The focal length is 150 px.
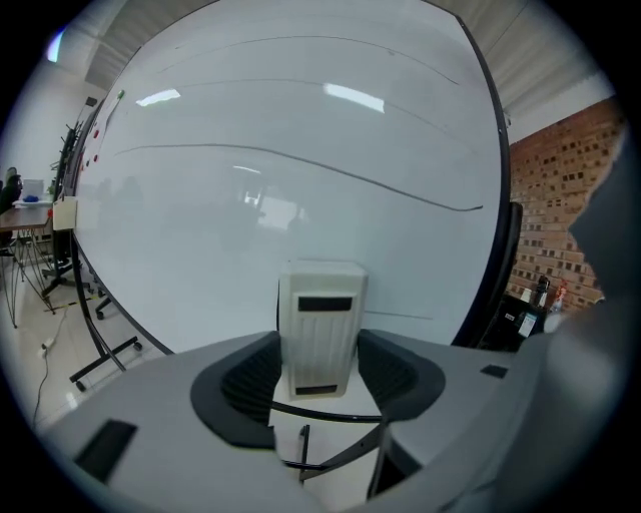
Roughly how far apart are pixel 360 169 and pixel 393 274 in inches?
3.80

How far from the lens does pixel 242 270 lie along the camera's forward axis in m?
0.137

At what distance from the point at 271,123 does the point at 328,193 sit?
0.297 feet

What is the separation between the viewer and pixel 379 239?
0.409ft

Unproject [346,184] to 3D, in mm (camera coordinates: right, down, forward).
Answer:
(21, -59, 119)

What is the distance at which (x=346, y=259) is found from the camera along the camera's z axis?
0.430ft

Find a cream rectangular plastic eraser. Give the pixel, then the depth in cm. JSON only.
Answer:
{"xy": [322, 315], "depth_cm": 9.2}

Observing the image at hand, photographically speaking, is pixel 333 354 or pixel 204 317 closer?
pixel 333 354

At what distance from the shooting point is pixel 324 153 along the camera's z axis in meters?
0.116

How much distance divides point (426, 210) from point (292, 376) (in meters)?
0.175

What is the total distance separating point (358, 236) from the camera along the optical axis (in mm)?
125

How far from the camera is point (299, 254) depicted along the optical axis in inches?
5.18

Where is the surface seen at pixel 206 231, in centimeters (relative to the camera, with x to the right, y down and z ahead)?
(-11.4, -2.3, 13.1)

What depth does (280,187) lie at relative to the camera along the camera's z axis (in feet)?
0.398

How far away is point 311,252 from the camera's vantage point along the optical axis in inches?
5.15

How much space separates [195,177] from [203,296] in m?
0.126
